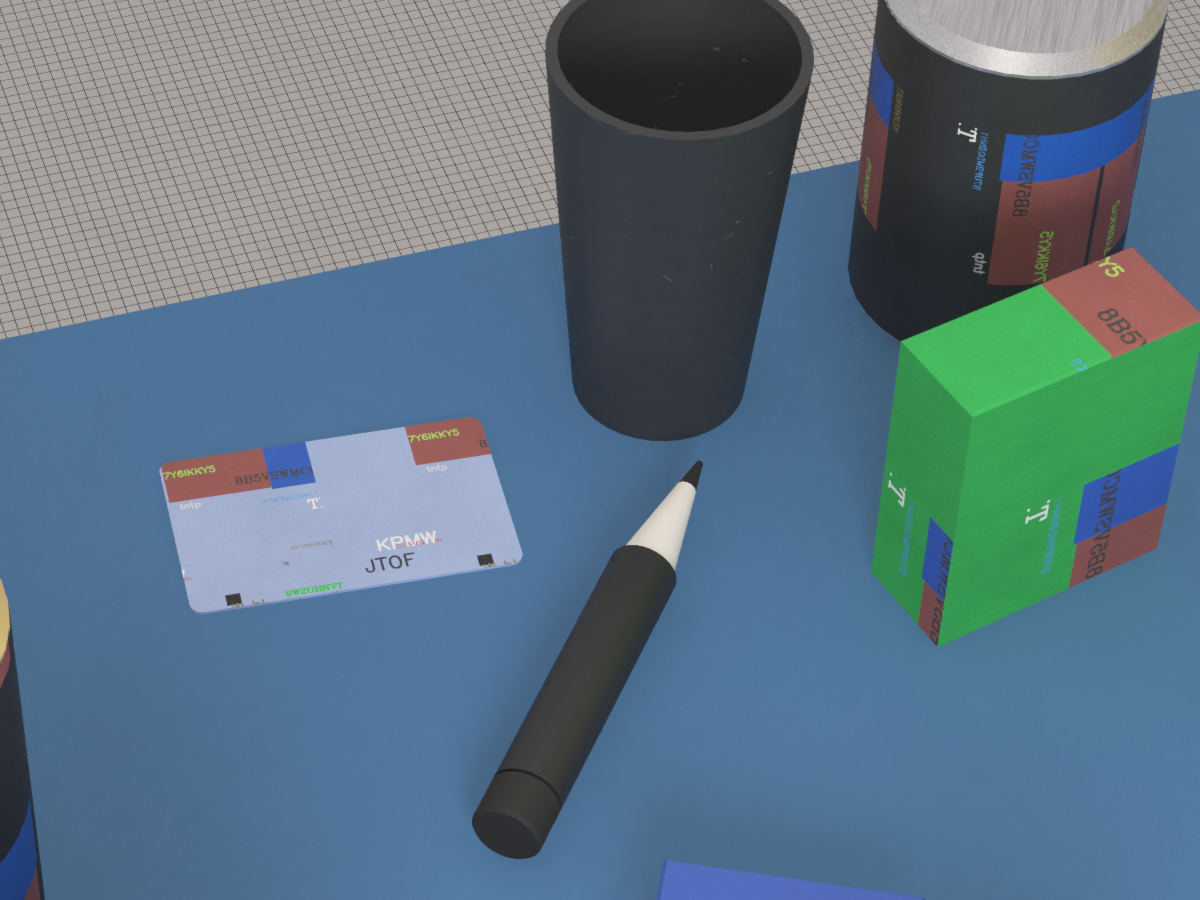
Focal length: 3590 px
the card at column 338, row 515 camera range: 92.8 cm
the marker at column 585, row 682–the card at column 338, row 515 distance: 9.6 cm
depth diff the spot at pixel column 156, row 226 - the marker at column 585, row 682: 131.3 cm
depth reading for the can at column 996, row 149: 91.5 cm
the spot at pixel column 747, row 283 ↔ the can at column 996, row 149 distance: 7.2 cm
